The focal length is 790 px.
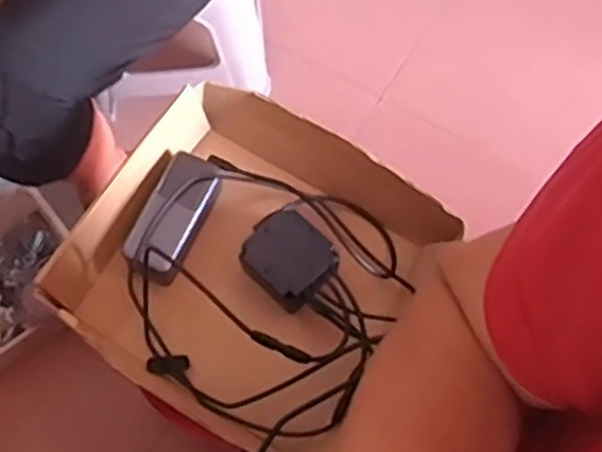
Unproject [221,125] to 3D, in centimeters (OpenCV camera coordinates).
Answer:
(-8.6, -10.9, 85.3)

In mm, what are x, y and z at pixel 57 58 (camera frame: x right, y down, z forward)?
(-253, -175, 810)

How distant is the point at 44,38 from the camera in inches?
31.50

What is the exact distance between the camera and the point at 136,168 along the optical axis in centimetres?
80.0

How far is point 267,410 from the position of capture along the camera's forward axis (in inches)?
29.66

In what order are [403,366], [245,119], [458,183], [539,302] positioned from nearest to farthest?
[539,302] < [403,366] < [245,119] < [458,183]

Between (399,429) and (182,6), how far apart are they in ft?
2.29

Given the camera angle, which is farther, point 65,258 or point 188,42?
point 188,42

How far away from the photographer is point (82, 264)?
76.3 centimetres

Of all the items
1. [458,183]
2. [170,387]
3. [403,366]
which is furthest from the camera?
[458,183]

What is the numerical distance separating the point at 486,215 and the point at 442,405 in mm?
979

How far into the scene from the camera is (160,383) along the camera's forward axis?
0.75 meters

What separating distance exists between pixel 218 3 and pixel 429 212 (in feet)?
1.82

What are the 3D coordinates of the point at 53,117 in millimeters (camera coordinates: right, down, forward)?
(-260, -114, 814)

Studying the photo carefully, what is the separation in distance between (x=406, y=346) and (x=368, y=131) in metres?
0.98

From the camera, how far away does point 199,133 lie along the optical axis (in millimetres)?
839

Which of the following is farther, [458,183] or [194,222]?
[458,183]

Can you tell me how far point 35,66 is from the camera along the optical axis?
79.4 cm

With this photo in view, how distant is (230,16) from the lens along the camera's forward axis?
1184 millimetres

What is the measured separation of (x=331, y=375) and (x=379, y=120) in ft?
2.12

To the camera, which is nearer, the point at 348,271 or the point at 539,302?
the point at 539,302

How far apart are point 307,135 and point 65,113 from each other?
0.852ft

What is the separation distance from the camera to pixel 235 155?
0.86 m
